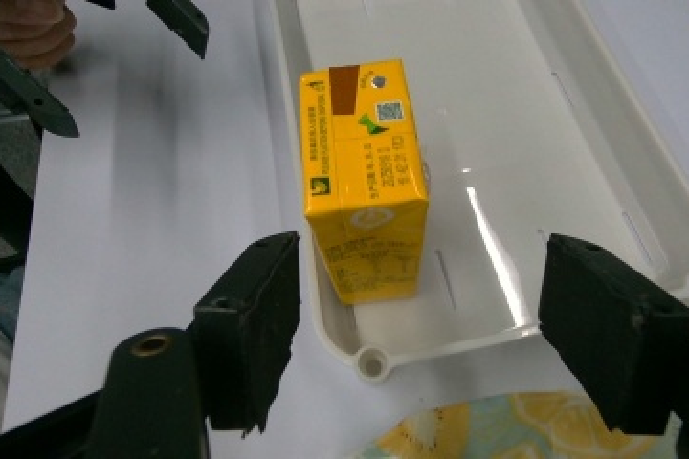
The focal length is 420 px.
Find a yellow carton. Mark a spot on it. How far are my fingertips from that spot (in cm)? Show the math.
Where the fingertips would meet: at (413, 253), depth ≈ 11.2 cm
Yellow carton: at (362, 167), depth ≈ 13.7 cm
Forward = object depth − fingertip depth = 13.7 − 11.2 = 2.5 cm
Right of the fingertips ≈ -1.5 cm
Down from the fingertips ≈ -2.7 cm
Total distance = √(forward² + right² + down²) = √(2.5² + (-1.5)² + (-2.7)²) = 4.0 cm
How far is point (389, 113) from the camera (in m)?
0.146
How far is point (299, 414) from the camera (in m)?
0.209
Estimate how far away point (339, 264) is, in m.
0.172
